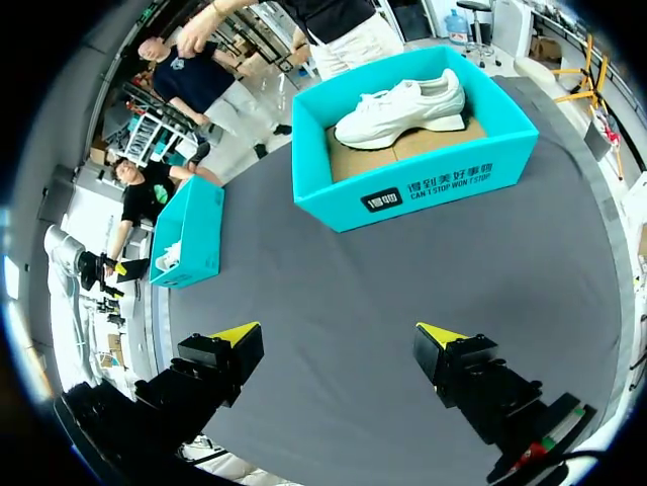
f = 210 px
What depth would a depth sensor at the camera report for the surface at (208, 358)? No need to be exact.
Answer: 0.06 meters.
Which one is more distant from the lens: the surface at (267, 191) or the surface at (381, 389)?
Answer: The surface at (267, 191).
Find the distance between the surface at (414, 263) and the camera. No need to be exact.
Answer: 0.34 meters.
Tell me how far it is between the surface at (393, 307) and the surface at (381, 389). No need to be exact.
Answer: 0.15 meters.
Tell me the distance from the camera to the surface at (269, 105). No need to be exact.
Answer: 2.22 meters.
